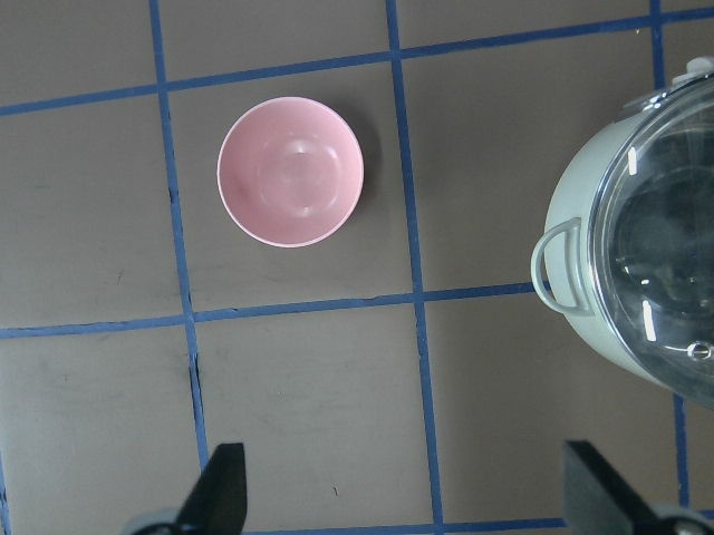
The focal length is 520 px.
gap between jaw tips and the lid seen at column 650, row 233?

37.2 centimeters

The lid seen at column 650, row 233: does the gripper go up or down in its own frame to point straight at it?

up

